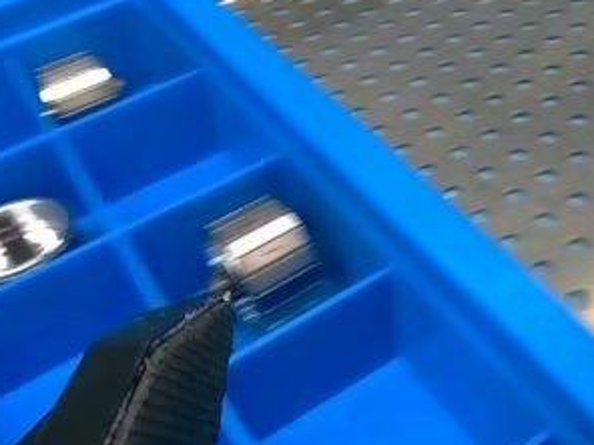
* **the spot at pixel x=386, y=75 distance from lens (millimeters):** 326
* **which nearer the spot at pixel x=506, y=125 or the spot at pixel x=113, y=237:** spot at pixel x=113, y=237
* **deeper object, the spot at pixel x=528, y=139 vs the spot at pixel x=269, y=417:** spot at pixel x=528, y=139
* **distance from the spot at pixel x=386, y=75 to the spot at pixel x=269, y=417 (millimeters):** 172
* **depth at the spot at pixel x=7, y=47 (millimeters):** 284
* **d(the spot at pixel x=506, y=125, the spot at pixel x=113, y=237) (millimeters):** 154
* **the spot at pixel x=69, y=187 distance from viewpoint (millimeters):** 257
